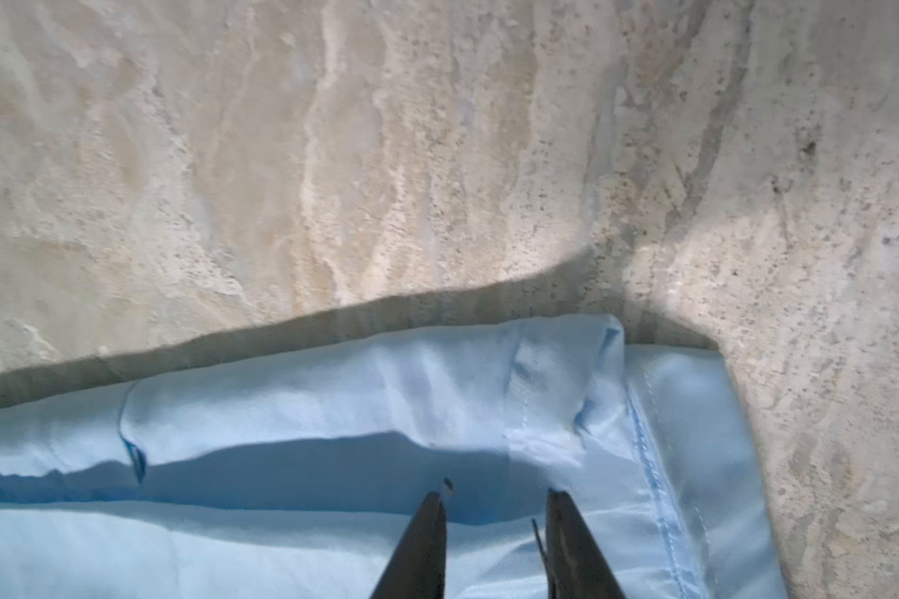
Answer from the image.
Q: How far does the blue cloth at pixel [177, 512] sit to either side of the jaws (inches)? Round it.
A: left: 5
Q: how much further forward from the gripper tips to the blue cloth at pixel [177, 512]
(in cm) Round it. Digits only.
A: 4
